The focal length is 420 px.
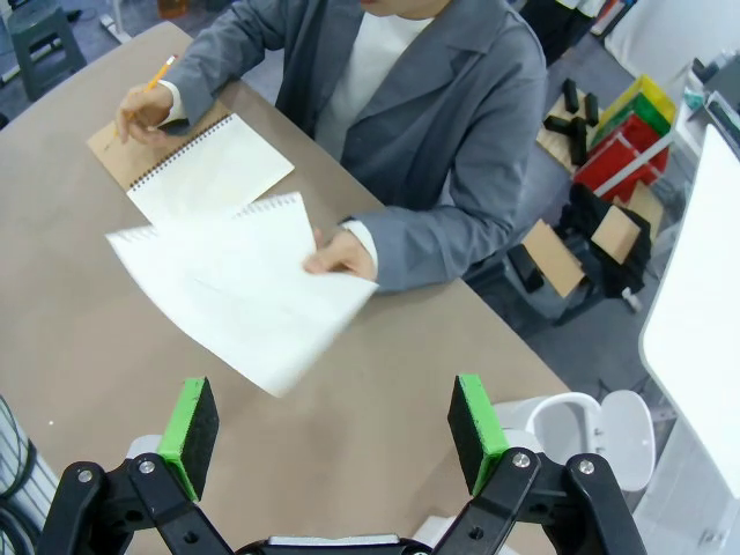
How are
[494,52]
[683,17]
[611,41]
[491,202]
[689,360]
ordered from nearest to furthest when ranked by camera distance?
1. [494,52]
2. [491,202]
3. [689,360]
4. [683,17]
5. [611,41]

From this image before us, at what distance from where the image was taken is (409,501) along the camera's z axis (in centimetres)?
48.8

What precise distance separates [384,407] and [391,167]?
35.8cm

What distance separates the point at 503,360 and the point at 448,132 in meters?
0.331

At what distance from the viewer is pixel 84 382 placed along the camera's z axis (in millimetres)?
433

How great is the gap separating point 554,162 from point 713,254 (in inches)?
51.11

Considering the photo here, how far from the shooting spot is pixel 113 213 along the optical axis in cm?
50.8

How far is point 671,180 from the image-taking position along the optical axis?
2.229 metres

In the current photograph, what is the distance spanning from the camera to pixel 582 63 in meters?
2.493

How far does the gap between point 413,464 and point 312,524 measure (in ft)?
0.489

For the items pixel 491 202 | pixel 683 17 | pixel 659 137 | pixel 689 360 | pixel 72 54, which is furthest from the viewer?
pixel 683 17

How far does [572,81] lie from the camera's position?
2.207 meters

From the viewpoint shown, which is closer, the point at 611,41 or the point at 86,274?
the point at 86,274

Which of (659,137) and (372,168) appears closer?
(372,168)

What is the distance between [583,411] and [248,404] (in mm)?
411

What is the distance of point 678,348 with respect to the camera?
70.9cm

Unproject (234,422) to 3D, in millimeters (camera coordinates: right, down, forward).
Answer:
(-164, 164, 470)

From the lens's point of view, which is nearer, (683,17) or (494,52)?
(494,52)

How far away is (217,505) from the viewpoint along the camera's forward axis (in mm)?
432

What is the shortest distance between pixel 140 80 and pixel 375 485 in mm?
730

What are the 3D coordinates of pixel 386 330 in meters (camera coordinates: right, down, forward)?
(0.022, 0.058, 0.554)

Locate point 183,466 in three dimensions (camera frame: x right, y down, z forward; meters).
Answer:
(-0.048, 0.046, 0.093)

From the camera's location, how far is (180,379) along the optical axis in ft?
1.537
